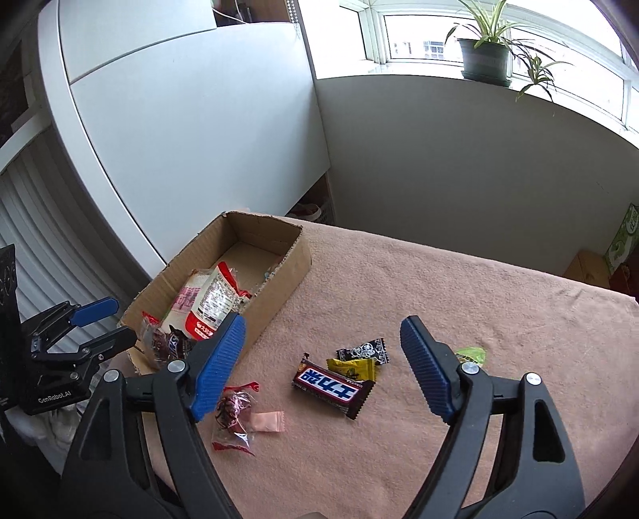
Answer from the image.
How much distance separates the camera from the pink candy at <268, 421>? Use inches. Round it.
8 inches.
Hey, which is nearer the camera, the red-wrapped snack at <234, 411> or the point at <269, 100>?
The red-wrapped snack at <234, 411>.
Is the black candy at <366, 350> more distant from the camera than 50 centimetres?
No.
